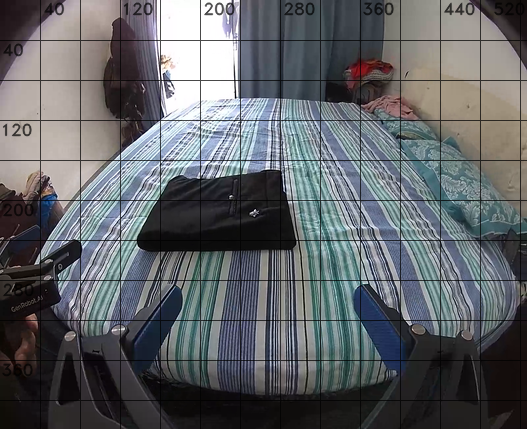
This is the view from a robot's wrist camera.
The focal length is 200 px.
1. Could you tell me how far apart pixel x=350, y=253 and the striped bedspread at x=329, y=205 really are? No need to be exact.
16 cm.
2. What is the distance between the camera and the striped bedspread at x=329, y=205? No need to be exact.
50 cm.
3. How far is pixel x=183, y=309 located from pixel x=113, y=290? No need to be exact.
17 cm.
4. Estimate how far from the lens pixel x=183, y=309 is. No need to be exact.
29 cm.
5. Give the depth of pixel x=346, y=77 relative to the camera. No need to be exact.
169 cm.
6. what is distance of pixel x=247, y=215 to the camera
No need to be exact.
39 cm.
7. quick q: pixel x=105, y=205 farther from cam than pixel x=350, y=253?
Yes.
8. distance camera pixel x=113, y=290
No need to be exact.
30 cm.
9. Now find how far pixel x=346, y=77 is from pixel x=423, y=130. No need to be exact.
140 cm.
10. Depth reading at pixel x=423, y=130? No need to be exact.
83 cm.
